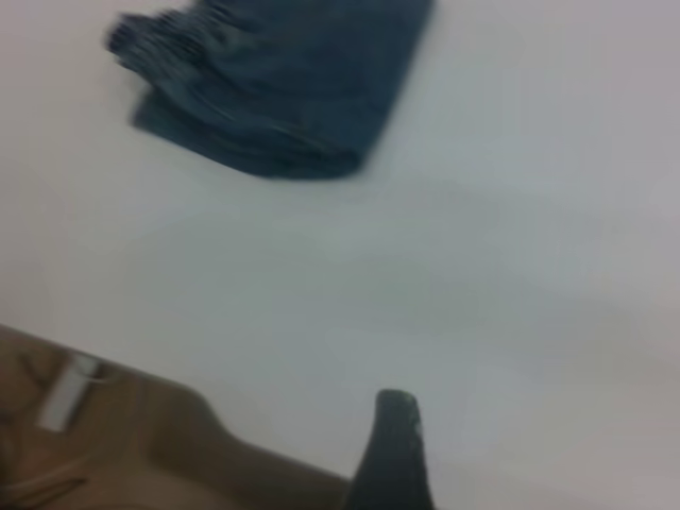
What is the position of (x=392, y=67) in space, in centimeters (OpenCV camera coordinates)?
(5.4, -18.1, 60.4)

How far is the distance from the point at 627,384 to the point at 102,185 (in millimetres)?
478

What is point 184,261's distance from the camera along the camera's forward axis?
0.560m

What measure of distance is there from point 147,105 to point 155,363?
0.268 meters

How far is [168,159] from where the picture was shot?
61.3 centimetres

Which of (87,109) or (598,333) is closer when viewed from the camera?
(598,333)

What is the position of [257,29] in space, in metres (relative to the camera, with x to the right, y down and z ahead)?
(-0.076, -0.231, 0.644)

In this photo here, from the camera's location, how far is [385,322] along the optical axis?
1.645 ft

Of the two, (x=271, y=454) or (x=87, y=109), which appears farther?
(x=87, y=109)

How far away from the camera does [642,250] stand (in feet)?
1.608

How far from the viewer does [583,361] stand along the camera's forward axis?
1.511 ft

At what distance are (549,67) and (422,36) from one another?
124mm

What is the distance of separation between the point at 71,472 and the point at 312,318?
215 millimetres

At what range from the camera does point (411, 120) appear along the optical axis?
584 millimetres

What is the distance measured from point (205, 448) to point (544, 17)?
48.6cm

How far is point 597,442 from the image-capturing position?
0.435 meters

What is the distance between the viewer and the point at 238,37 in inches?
25.12

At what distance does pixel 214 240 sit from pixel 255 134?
0.105m

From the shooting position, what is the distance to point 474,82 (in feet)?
1.935

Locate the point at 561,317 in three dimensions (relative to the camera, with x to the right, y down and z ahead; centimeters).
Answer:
(16.7, 4.1, 47.8)
